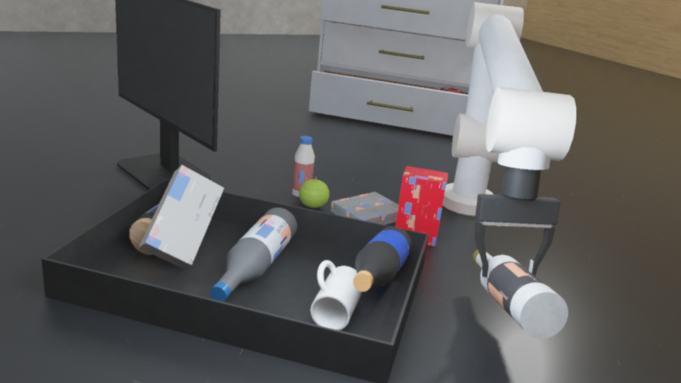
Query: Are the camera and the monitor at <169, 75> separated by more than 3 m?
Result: Nope.
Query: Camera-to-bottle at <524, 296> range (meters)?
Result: 0.95 m.
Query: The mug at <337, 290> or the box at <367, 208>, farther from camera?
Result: The box.
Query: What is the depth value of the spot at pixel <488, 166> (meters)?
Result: 1.56 m.
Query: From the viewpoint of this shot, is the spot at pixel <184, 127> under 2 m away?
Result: Yep.
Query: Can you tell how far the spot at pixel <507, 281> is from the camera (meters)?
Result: 1.02 m.
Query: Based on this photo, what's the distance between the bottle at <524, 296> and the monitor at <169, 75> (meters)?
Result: 0.99 m.
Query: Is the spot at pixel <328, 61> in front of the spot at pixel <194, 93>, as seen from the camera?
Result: Nope.
